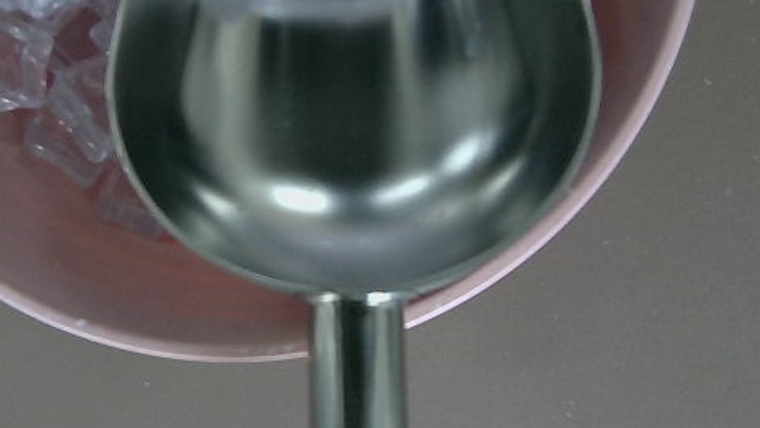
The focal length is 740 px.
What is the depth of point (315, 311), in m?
0.13
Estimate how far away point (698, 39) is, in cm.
24.4
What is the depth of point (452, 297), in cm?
16.5
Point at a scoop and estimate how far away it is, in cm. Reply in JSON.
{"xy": [348, 148], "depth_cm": 16.2}
